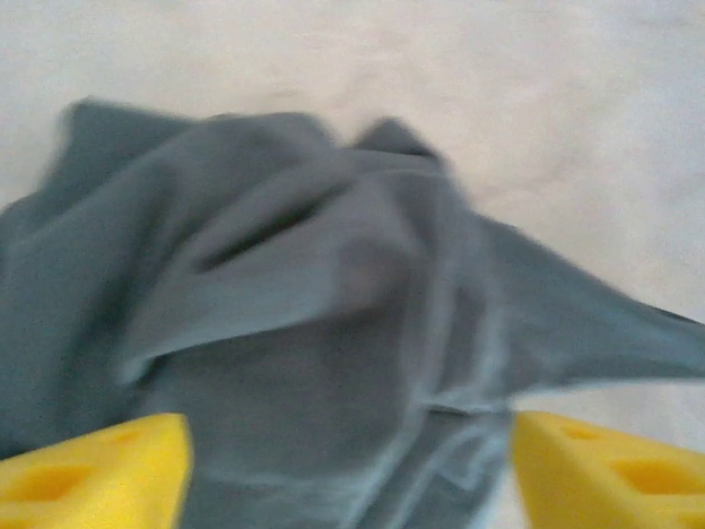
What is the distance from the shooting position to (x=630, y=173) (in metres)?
0.411

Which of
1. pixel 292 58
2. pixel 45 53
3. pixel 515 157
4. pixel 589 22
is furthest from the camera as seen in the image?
pixel 589 22

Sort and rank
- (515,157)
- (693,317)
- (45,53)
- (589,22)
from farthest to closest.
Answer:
(693,317), (589,22), (515,157), (45,53)

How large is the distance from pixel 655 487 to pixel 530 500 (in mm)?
22

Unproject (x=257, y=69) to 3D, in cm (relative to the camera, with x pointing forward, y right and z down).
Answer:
(24.9, -5.4, -11.0)

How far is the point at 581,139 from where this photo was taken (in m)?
0.380

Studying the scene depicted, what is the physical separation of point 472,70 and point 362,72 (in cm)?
9.6

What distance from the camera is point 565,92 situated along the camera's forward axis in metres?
0.374

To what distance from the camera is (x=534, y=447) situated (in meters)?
0.082

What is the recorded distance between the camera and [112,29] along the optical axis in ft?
0.706

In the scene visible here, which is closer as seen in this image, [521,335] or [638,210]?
[521,335]

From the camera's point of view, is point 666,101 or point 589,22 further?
point 666,101

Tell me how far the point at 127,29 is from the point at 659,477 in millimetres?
266

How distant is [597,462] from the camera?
68mm

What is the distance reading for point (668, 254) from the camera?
16.99 inches

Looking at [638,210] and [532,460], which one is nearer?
[532,460]

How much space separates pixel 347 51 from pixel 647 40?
13.55 inches

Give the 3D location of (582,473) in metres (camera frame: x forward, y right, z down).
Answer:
(0.066, 0.035, 0.031)

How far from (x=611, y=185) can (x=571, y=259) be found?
9.0 cm

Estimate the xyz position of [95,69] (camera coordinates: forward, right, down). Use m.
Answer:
(0.211, -0.124, -0.094)

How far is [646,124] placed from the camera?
0.428 metres

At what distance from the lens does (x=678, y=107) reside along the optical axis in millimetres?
456

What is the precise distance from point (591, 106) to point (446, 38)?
0.161 metres
